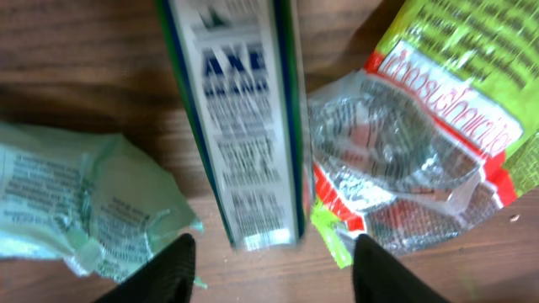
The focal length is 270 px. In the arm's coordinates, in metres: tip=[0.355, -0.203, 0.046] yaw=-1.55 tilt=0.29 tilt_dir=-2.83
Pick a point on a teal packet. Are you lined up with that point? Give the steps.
Teal packet: at (96, 210)
Where the gripper would land: (267, 240)
Gap right in the image ≈ -0.059 m
Gap up in the image ≈ 0.010 m
Image right, in the arm's axes = (cos(yaw), sin(yaw)) = (cos(-1.55), sin(-1.55)) = (0.021, -1.000)
Image up, in the arm's axes = (-sin(yaw), cos(yaw)) = (1.000, 0.021)
Move = gap right × image right + gap up × image up = -0.059 × (0.021, -1.000) + 0.010 × (1.000, 0.021) = (0.009, 0.059) m
New position = tip + move = (0.355, -0.203) + (0.009, 0.059) = (0.364, -0.144) m
Distance to move = √(0.009² + 0.059²) = 0.060 m
Lined up (within 0.02 m)? 0.060 ≥ 0.02, so no
